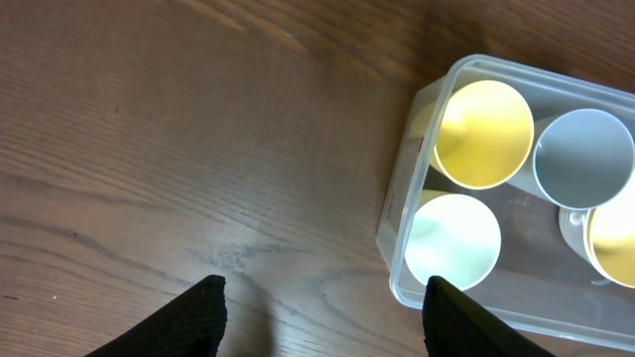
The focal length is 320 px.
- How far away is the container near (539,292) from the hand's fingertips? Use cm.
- 36.6 centimeters
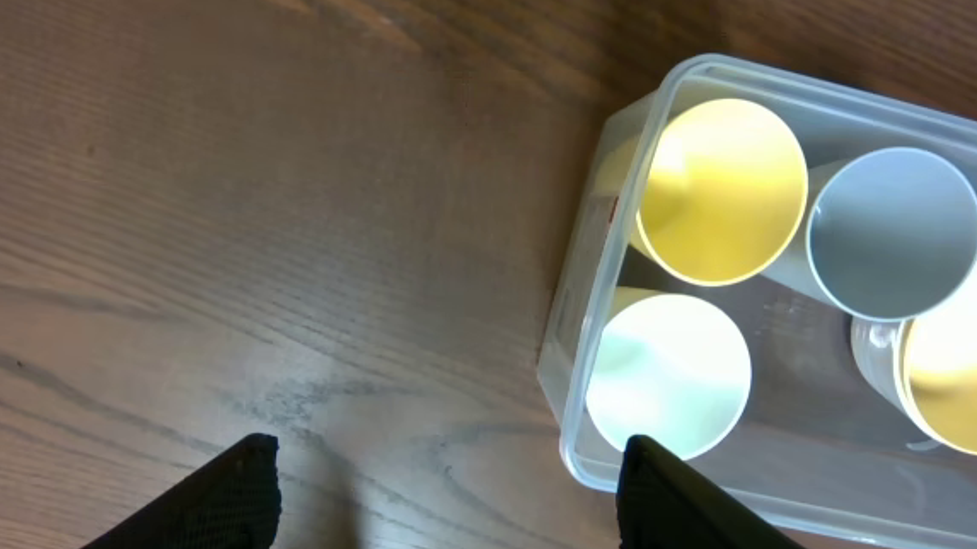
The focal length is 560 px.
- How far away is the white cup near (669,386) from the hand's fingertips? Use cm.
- 18.3 centimeters
